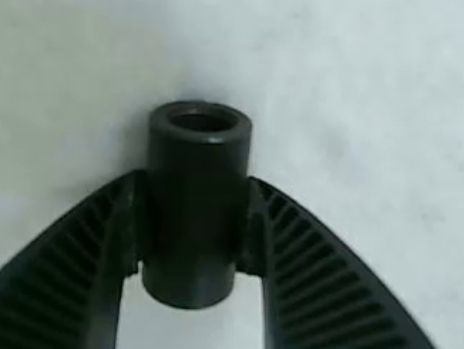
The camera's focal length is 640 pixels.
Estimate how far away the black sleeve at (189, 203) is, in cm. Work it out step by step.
Real size: about 1.9 cm
Edges: (151, 202), (245, 206)
Size in the image = sqrt((245 - 151)^2 + (206 - 202)^2) = 94 px
Depth = focal length * real size / size in the image = 640 * 1.9 / 94 = 12.9 cm
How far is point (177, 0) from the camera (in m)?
0.136
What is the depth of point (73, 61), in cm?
14.0
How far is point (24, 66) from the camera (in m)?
0.140
